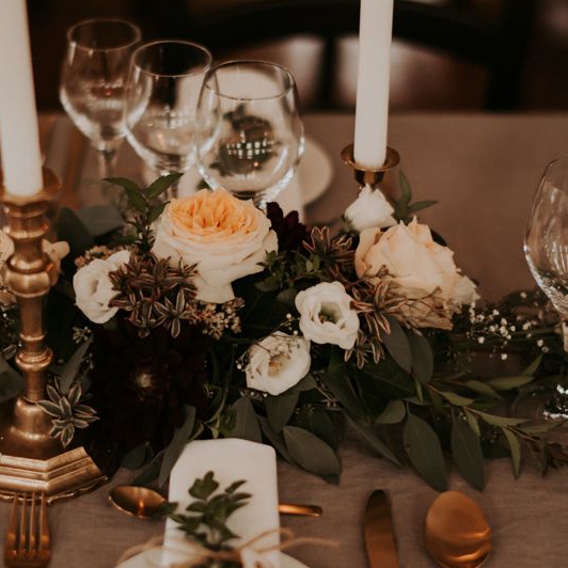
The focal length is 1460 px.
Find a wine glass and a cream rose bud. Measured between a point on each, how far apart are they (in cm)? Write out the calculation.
Wine glass: at (98, 82), depth ≈ 136.6 cm
Cream rose bud: at (215, 240), depth ≈ 102.2 cm
Offset across the image ≈ 19.9 cm
Depth offset = 136.6 − 102.2 = 34.4 cm
Straight-line distance = √(offset across the image² + depth offset²) = √(19.9² + 34.4²) = 39.7 cm
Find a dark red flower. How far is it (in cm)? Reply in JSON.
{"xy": [144, 388], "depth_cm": 101.3}
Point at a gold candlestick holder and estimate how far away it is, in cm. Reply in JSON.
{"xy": [20, 423], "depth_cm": 105.9}
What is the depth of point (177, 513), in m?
0.977
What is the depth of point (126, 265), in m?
1.027
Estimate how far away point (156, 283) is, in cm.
101.9
